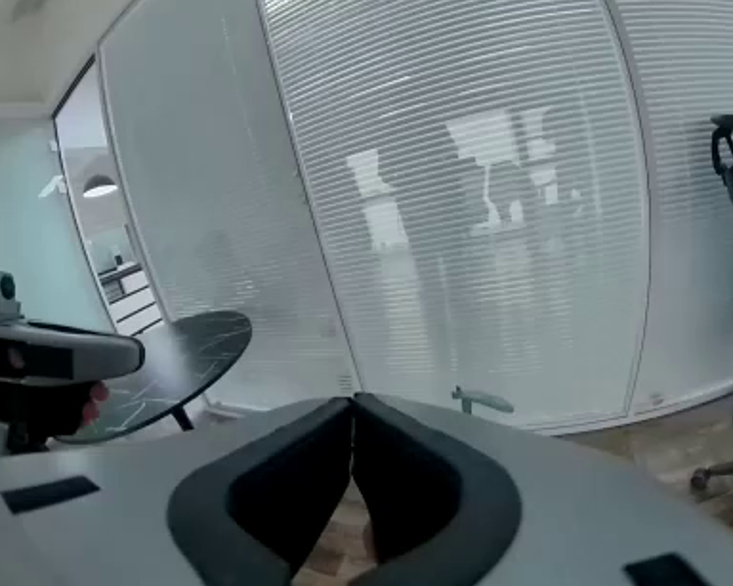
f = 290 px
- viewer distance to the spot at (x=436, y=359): 1052 millimeters
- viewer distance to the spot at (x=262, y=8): 694 millimeters
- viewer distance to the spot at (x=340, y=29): 681 millimeters
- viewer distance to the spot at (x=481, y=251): 857 millimeters
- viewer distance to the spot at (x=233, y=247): 1118 millimeters
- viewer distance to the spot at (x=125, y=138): 1082 millimeters
